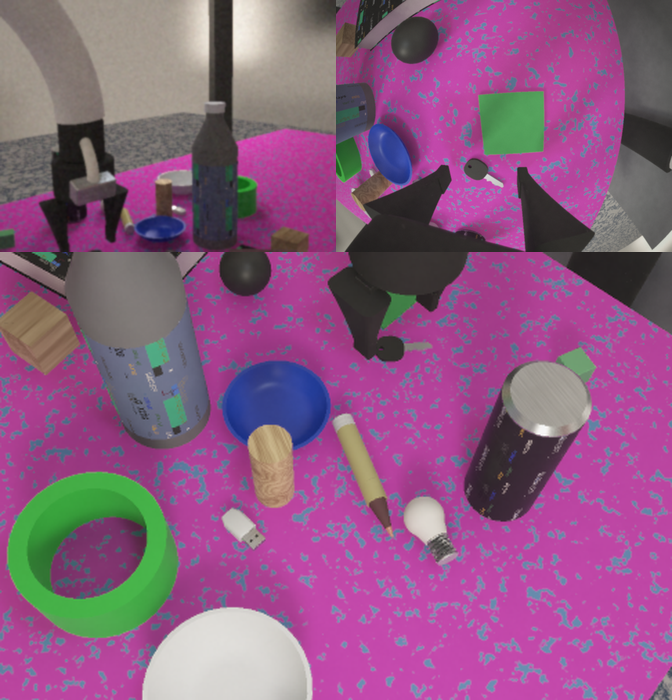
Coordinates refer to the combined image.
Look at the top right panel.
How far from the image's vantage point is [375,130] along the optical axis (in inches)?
4.52

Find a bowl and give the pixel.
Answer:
(390, 154)

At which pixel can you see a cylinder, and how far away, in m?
(370, 189), 0.101 m

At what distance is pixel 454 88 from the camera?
0.115 meters

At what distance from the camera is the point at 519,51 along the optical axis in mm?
105

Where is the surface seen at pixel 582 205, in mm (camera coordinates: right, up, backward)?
(111, -113, -149)

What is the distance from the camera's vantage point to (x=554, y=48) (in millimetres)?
103

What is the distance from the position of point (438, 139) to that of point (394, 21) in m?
0.146

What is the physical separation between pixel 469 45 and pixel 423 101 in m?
0.069

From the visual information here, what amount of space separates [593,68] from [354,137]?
0.354 m

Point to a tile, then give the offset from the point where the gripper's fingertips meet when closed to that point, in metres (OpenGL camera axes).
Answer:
[512, 122], offset (0.027, 0.047, -0.002)

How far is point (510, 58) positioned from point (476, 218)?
0.198 m

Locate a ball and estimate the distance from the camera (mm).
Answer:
(415,39), 69 mm

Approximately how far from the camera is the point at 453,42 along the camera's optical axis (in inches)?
4.06

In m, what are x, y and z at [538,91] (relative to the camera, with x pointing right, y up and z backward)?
(0.030, 0.030, -0.113)

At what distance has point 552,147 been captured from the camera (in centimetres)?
12.7

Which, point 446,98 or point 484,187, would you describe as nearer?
point 446,98

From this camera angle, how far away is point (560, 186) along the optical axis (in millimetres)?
139

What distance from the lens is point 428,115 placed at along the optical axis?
122 millimetres

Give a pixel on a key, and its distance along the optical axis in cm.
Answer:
[480,171], 13.2 cm

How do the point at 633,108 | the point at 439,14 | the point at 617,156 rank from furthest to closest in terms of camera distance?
1. the point at 633,108
2. the point at 617,156
3. the point at 439,14

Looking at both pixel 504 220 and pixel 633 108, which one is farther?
pixel 633 108
